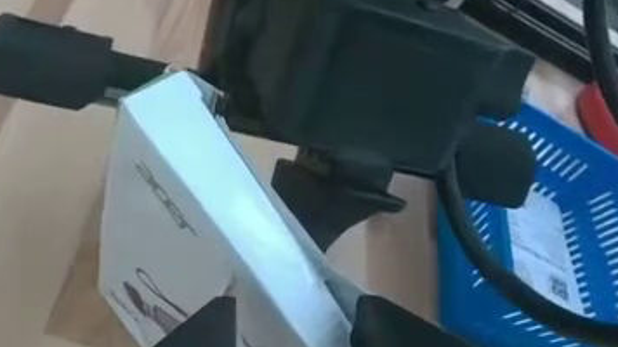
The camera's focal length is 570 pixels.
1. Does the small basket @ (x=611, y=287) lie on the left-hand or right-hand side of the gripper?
Pretty sure it's right.
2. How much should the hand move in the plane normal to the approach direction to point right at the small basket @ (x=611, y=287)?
Shift 18.1 cm right and 8.0 cm down.
